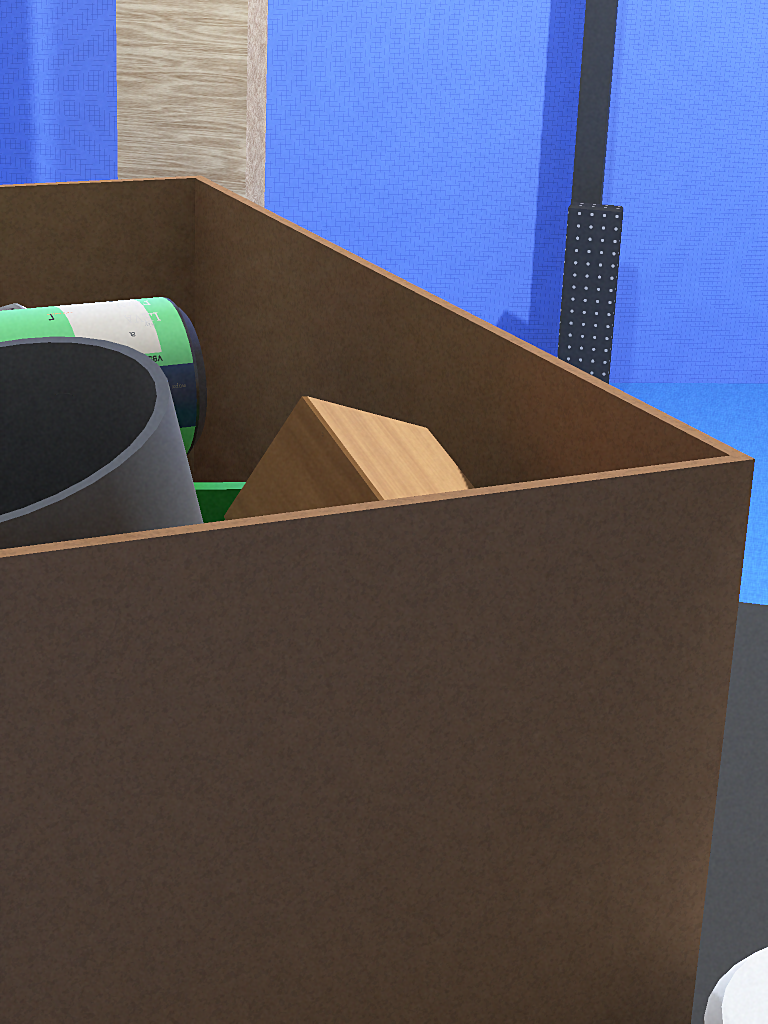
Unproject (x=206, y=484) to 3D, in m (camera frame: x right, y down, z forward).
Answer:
(-0.055, -0.008, 0.579)

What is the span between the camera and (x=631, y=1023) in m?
0.500

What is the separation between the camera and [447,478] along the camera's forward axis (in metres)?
0.515

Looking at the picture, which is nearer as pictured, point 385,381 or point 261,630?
point 261,630

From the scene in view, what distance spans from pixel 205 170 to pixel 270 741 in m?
2.467

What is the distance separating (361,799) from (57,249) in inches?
14.99

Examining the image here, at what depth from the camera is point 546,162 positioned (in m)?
3.353

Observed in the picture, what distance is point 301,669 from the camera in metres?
0.417

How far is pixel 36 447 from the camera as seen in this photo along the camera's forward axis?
0.482 m

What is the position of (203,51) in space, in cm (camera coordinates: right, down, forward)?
(-26.4, -67.4, 274.9)

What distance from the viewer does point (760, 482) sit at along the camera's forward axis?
3.012 meters

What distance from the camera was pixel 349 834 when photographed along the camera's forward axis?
1.436 feet

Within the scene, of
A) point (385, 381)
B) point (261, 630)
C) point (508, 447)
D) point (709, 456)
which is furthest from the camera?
point (385, 381)

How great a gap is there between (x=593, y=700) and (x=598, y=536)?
4.3cm

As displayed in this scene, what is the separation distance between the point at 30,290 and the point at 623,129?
2723 millimetres

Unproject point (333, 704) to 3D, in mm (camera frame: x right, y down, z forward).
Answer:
(-11, 43, 423)

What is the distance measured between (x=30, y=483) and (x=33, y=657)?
0.109 meters

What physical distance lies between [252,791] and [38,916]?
54 mm

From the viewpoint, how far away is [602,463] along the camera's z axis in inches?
20.03

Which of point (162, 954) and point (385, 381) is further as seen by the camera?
point (385, 381)

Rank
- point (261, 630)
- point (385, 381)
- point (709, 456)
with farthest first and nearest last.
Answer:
point (385, 381) > point (709, 456) > point (261, 630)

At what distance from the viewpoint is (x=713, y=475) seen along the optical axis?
45.0cm
